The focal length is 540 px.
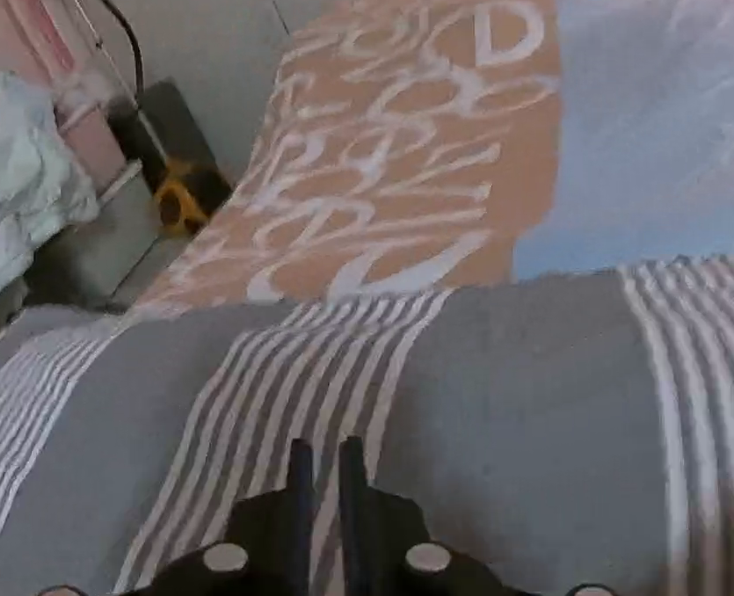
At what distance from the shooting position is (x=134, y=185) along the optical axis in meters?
2.026

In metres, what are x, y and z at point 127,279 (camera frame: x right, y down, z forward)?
(-0.941, -0.075, 1.984)

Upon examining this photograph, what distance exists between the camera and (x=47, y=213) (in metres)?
1.370

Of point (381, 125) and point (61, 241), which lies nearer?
point (381, 125)

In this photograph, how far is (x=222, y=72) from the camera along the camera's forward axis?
7.242 ft

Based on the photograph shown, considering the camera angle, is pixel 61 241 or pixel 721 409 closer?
pixel 721 409

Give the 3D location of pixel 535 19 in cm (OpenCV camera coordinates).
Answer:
(29.2, -46.6, 79.5)

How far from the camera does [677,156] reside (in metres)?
0.490

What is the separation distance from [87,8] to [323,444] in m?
2.679

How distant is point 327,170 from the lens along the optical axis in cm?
78.0

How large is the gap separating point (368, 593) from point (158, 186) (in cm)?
224.5

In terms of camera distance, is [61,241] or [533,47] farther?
[61,241]

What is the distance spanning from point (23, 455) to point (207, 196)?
1.957 m

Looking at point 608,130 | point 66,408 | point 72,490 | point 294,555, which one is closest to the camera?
point 294,555

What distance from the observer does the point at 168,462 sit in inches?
7.72

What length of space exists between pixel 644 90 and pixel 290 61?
2.386ft

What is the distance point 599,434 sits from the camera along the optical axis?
150mm

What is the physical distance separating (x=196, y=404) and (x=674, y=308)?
19.5 centimetres

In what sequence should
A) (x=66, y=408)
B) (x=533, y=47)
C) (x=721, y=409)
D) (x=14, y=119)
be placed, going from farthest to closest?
(x=14, y=119), (x=533, y=47), (x=66, y=408), (x=721, y=409)

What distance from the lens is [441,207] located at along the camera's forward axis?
600mm

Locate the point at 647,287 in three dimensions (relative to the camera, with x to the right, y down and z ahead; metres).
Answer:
(0.116, -0.005, 0.202)

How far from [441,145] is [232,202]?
1.183 feet

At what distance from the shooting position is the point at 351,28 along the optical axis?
101.4cm
